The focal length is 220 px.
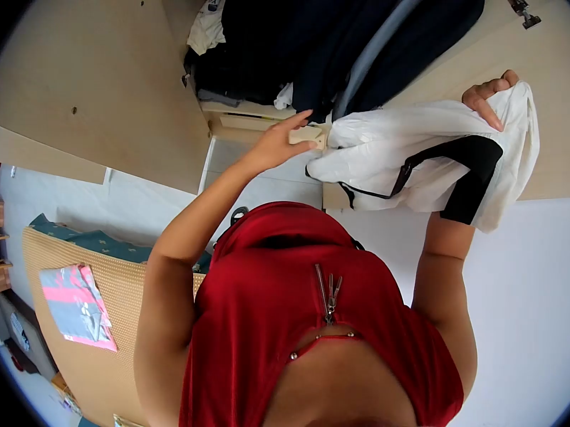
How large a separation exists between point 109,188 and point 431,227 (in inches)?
73.98

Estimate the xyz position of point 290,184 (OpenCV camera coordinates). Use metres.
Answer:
(0.035, -0.190, 1.449)

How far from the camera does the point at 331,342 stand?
0.189m

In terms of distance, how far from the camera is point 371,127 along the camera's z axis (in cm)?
29.6

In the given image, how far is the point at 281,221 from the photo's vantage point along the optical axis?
1.254 ft

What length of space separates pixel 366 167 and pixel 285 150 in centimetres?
14.8

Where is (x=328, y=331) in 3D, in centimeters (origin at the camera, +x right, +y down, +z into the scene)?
(4.3, 12.3, 19.9)

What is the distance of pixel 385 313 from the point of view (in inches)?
8.53

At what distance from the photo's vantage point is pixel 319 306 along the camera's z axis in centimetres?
23.0

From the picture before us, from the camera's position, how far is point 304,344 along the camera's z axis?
7.41 inches

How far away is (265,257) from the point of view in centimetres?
30.6

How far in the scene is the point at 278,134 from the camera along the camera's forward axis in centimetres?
35.9

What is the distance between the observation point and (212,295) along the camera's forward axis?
0.848 feet

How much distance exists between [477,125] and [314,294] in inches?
10.69

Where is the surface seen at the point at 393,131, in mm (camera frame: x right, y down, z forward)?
(152, -115, 266)
